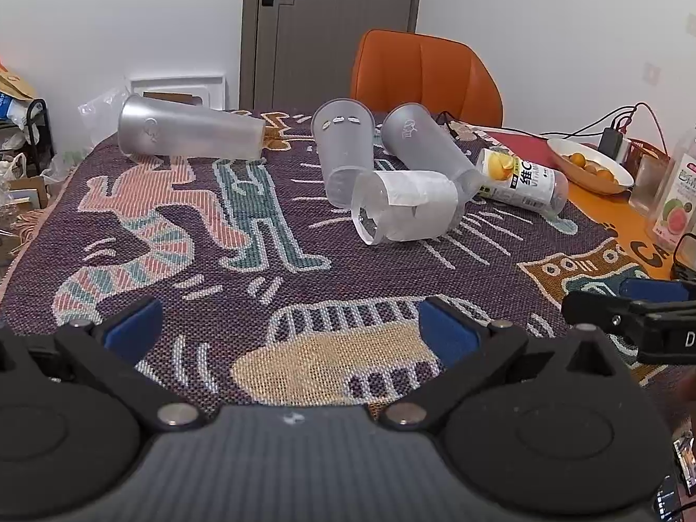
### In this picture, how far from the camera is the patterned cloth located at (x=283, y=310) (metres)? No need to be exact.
0.29

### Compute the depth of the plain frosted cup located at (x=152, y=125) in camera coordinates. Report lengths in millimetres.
456

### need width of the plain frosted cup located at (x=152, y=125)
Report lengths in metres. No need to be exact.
0.07

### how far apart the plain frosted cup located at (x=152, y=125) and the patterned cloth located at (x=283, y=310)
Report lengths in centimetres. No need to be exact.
30

